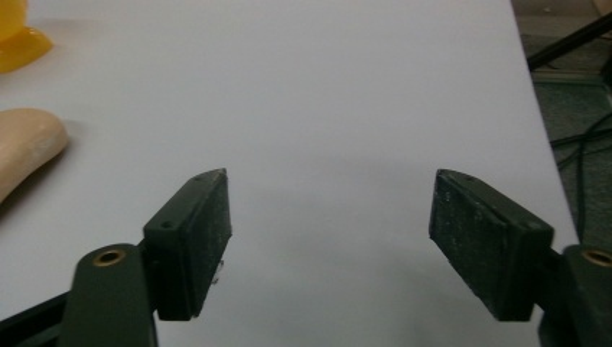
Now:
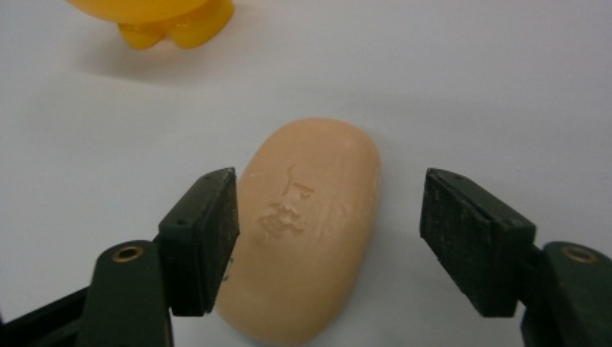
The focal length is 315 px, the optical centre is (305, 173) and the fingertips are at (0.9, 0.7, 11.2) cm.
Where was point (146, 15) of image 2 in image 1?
out of view
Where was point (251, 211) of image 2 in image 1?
out of view
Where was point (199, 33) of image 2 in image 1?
[13, 61]
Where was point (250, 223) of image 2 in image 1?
out of view
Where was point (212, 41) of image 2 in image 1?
[23, 69]
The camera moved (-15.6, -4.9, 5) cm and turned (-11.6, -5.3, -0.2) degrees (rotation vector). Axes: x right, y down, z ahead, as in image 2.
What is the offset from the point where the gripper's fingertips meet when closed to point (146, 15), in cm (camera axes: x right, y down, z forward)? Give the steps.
In image 1: out of view, so can't triangulate
Estimated depth ≈ 18.4 cm
Right of the camera = (x - centre x) * depth / focal length = (146 - 305) * 18.4 / 315 = -9.3 cm
Down from the camera = (y - centre y) * depth / focal length = (15 - 173) * 18.4 / 315 = -9.2 cm
Offset = (right, down, depth) - fingertips = (-9.3, -9.2, 18.4) - (0.9, 0.7, 11.2) = (-10.2, -9.9, 7.2) cm
Between the fingers? no
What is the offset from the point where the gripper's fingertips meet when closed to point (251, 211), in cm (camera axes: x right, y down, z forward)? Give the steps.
In image 1: out of view, so can't triangulate
Estimated depth ≈ 12.0 cm
Right of the camera = (x - centre x) * depth / focal length = (251 - 305) * 12.0 / 315 = -2.1 cm
Down from the camera = (y - centre y) * depth / focal length = (211 - 173) * 12.0 / 315 = 1.4 cm
Offset = (right, down, depth) - fingertips = (-2.1, 1.4, 12.0) - (0.9, 0.7, 11.2) = (-3.0, 0.7, 0.8) cm
Between the fingers? maybe
